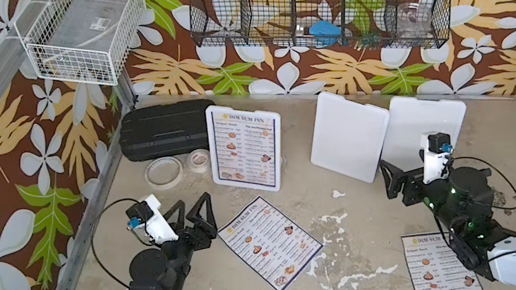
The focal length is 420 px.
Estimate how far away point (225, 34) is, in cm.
111.4
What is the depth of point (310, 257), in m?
0.924
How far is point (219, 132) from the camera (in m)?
0.954
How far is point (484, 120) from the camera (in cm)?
119.3
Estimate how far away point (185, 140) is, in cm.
105.4
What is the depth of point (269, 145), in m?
0.956
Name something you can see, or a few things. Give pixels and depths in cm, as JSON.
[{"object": "white wire basket", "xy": [80, 26], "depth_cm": 86.3}, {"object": "black plastic case", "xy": [149, 132], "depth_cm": 106.8}, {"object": "blue object in basket", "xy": [325, 32], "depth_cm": 95.8}]
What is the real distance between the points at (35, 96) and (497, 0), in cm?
105.5
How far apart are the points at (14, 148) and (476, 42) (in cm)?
109.2
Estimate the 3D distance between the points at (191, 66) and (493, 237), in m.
0.894
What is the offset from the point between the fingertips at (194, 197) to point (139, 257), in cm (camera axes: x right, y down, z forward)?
-3.5, 6.8, -18.0
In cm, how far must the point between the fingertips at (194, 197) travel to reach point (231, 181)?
20.4
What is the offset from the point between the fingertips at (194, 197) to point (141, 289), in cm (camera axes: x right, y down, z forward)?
-2.1, 10.7, -20.8
